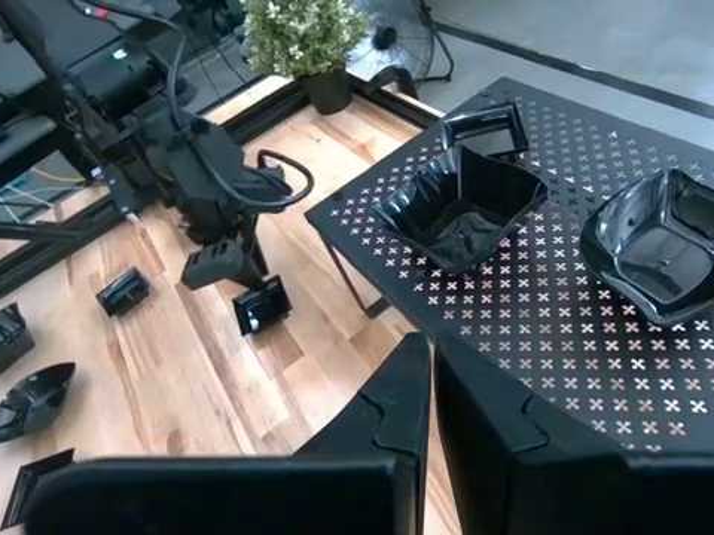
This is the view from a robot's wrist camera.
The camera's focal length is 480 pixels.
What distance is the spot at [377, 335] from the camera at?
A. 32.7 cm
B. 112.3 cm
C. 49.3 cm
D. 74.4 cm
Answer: C. 49.3 cm
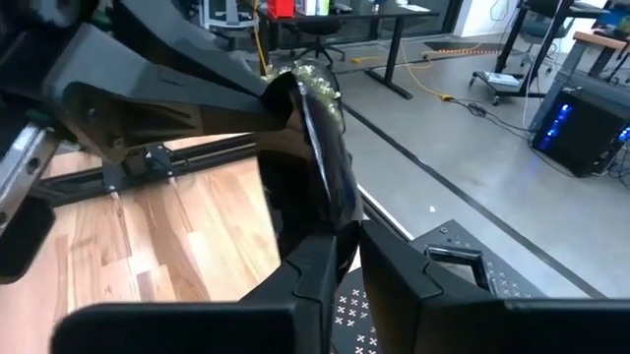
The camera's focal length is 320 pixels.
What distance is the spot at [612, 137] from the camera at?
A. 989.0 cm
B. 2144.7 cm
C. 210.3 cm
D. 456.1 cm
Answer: C. 210.3 cm
